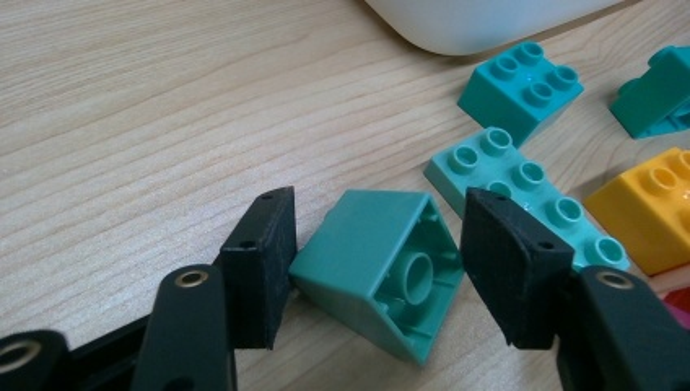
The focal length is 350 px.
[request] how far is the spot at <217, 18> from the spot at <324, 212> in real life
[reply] 0.109 meters.
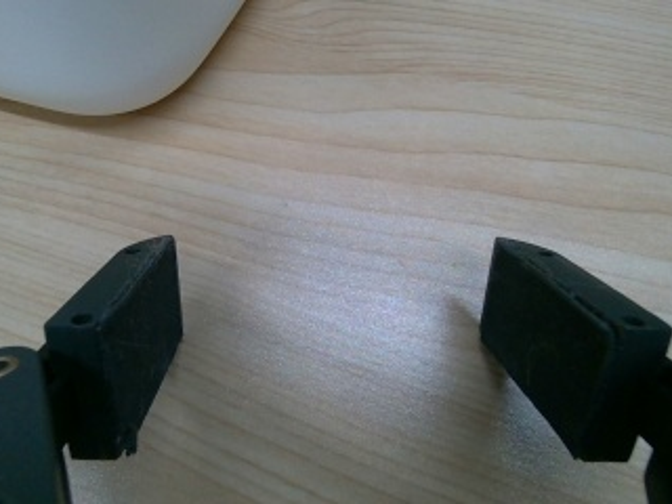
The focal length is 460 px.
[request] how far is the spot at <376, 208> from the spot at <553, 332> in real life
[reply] 0.058 meters.
